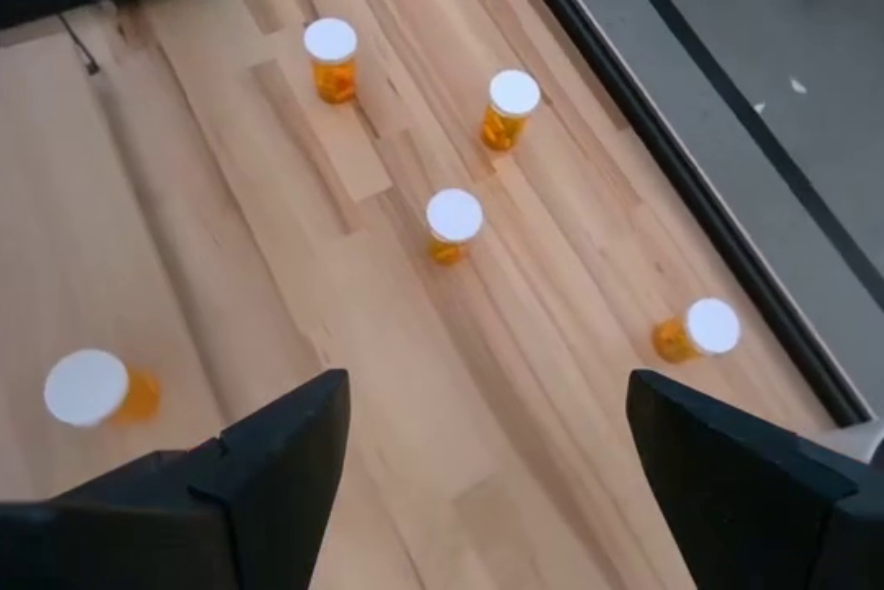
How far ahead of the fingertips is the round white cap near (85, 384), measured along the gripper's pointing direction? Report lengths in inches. That'd be 7.3 in.
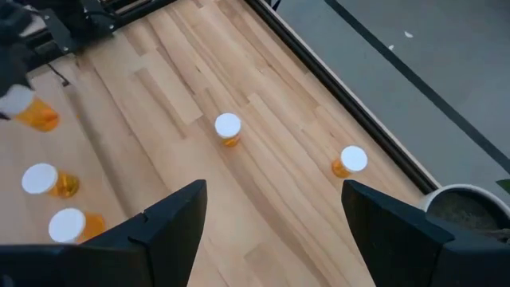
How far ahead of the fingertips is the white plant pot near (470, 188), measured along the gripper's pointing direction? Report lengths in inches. That'd be 8.5 in.
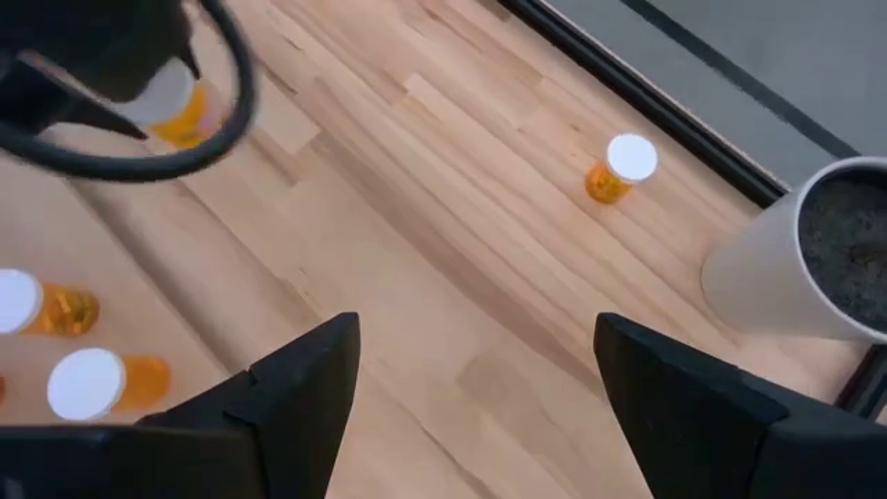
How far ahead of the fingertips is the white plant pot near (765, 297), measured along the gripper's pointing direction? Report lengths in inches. That'd be 8.4 in.
